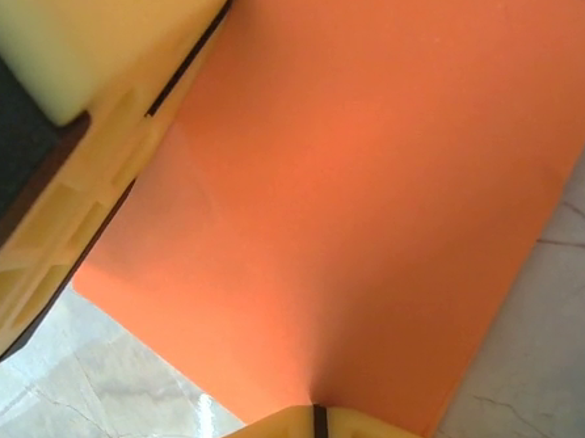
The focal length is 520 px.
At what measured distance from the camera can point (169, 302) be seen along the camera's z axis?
110 millimetres

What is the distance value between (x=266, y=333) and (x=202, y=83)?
45 mm

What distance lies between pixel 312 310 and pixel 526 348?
0.034 meters

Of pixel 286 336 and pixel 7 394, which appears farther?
pixel 7 394

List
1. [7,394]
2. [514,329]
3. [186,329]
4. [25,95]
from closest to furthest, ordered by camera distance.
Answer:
[25,95]
[514,329]
[186,329]
[7,394]

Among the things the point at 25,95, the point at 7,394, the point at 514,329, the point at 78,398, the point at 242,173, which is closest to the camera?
the point at 25,95

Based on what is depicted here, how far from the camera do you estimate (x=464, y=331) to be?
0.068m

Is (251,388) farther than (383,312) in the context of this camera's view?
Yes

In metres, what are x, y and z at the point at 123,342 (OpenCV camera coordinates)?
(-0.042, 0.031, 0.130)

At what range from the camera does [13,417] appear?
21.1cm

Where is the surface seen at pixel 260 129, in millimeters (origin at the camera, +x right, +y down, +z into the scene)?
(-5, -13, 79)

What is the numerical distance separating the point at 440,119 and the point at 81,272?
10.1cm

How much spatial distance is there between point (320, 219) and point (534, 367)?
3.5 cm

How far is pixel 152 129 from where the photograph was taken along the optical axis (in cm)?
7.8

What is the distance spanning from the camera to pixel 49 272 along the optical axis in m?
0.075

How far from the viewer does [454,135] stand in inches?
2.38

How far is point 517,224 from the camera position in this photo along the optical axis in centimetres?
5.9

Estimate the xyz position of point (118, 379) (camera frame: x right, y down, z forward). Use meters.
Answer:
(-0.047, 0.043, 0.139)

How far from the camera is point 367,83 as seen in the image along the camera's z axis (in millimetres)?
65

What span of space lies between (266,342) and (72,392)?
0.098 m

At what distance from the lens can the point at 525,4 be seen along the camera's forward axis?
0.170 feet

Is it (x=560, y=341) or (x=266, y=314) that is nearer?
(x=560, y=341)
